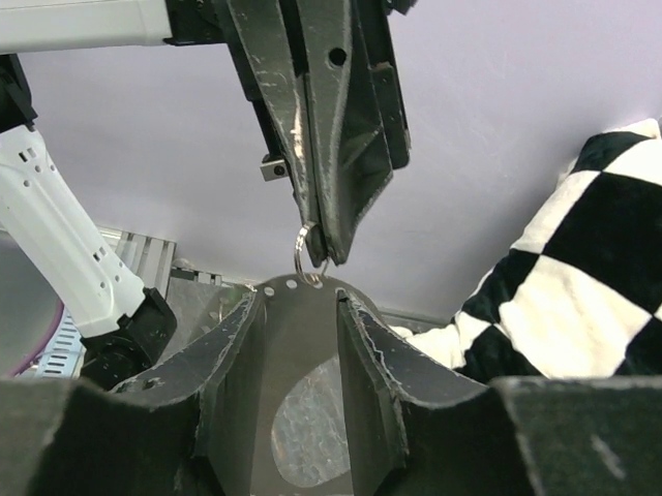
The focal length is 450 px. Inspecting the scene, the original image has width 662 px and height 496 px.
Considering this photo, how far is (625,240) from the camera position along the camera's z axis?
0.595 metres

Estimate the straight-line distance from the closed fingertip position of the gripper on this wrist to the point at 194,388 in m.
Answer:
0.078

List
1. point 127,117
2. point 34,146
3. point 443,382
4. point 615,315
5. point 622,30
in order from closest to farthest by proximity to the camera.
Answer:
1. point 443,382
2. point 34,146
3. point 615,315
4. point 127,117
5. point 622,30

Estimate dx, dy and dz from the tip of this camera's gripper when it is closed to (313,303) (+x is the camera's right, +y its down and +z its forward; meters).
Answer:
(0.004, 0.003, 0.011)

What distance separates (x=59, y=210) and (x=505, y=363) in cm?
53.5

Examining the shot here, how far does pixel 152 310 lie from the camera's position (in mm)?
454

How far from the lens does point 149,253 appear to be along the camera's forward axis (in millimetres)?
722

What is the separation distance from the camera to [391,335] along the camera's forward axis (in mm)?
105

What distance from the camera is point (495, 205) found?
83.3 centimetres

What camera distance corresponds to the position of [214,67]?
1.995ft

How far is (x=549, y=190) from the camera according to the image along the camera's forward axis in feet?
2.735

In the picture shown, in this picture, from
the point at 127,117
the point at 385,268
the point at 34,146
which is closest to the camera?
the point at 34,146

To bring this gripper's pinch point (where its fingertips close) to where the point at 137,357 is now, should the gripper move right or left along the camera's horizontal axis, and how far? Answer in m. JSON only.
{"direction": "left", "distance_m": 0.179}

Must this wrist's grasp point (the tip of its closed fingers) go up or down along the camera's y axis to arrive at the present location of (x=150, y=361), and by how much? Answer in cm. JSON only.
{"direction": "down", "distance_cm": 9.4}

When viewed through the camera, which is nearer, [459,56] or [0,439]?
[0,439]

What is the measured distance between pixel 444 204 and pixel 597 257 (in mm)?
273

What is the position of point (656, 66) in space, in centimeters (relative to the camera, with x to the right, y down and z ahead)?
(50.3, -28.1, 71.9)

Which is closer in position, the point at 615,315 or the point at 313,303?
the point at 313,303

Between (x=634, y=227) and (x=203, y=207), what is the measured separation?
623 mm

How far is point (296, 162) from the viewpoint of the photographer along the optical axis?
0.172 metres

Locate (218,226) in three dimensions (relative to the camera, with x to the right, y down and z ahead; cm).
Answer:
(-19.5, -3.7, 76.5)

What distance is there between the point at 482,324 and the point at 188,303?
0.435 meters

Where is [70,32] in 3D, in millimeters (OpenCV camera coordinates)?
(-169, -140, 279)

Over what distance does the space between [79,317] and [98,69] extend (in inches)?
14.27

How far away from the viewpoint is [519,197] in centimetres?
83.4

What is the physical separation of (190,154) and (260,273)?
265 mm

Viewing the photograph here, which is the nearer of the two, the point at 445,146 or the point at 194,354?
the point at 194,354
